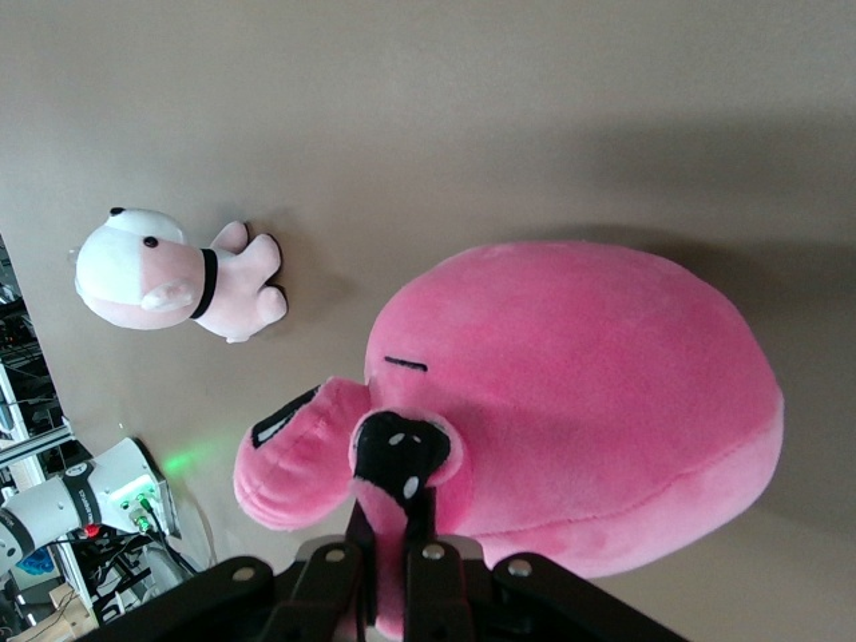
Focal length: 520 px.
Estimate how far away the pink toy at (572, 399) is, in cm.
19.9
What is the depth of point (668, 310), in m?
0.202
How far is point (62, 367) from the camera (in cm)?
139.7
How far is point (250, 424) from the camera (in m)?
0.721
